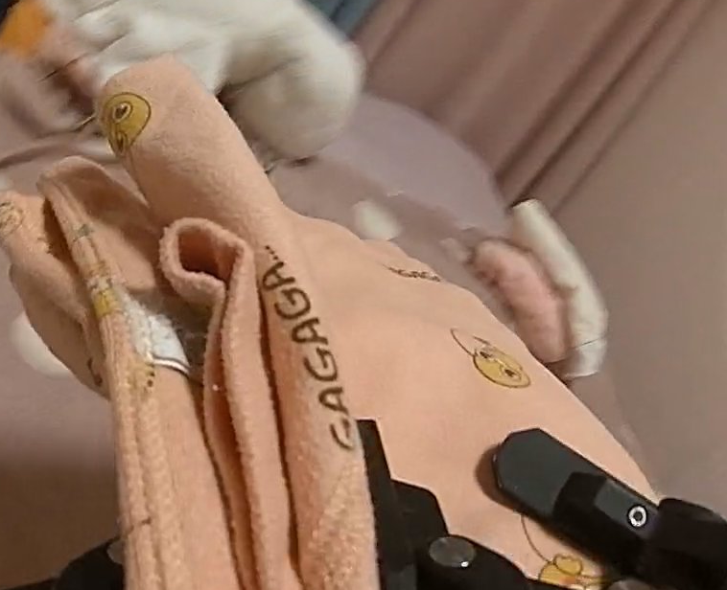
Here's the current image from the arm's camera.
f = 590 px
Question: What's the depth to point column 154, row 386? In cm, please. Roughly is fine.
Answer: 9 cm.

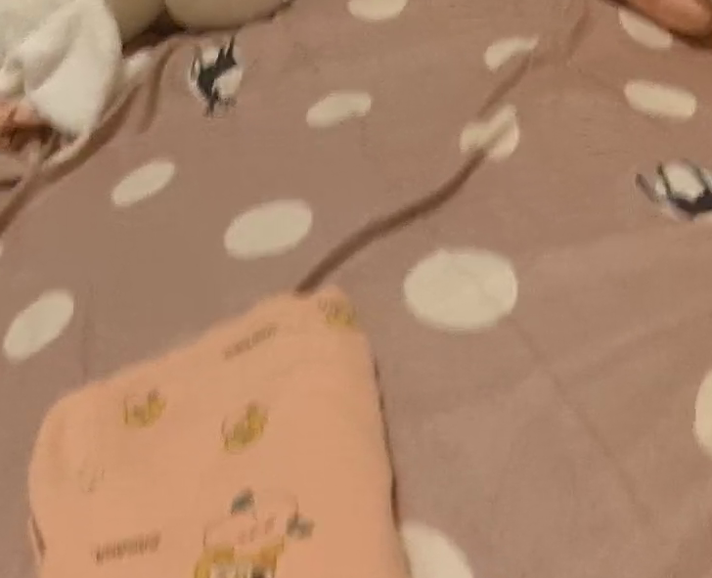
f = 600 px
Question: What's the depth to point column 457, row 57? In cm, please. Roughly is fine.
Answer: 53 cm.

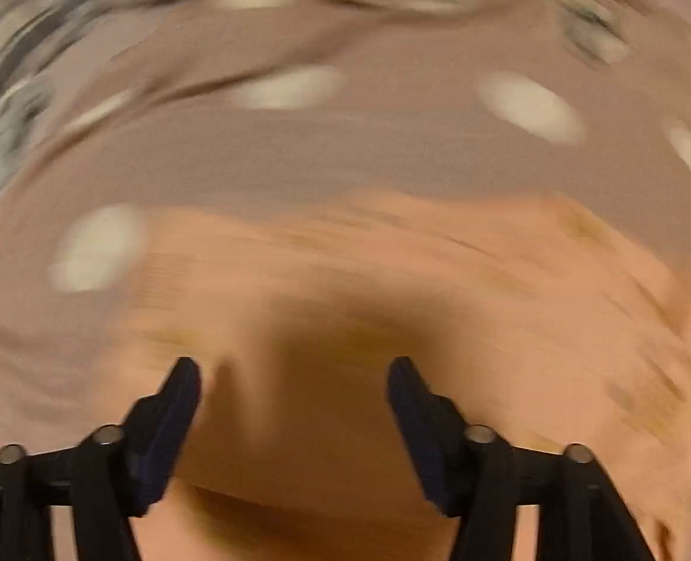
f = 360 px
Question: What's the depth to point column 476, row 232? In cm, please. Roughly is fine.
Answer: 15 cm.

